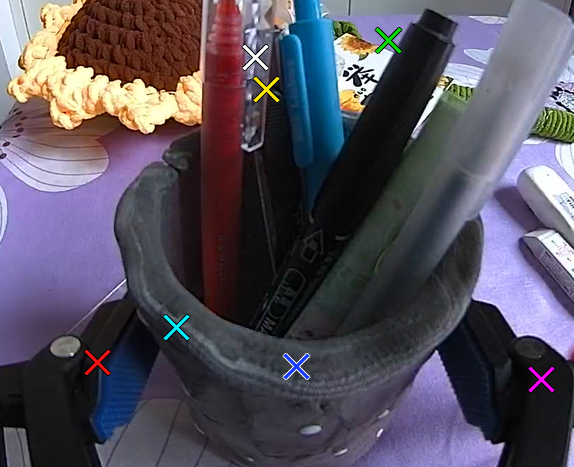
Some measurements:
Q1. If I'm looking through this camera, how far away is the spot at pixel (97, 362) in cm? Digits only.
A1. 7.7

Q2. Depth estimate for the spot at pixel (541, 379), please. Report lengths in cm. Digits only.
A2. 6.7

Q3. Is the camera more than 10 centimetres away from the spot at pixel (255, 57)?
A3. no

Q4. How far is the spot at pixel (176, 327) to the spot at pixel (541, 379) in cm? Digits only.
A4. 6.5

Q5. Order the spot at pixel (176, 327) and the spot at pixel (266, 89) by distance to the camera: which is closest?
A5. spot at pixel (176, 327)

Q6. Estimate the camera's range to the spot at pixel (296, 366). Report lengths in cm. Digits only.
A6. 5.9

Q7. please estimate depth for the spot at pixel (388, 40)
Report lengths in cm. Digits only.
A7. 37.6

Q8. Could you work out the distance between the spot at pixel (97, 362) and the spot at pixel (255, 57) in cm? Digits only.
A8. 6.9

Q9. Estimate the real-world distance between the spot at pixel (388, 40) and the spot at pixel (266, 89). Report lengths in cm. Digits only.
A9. 34.5

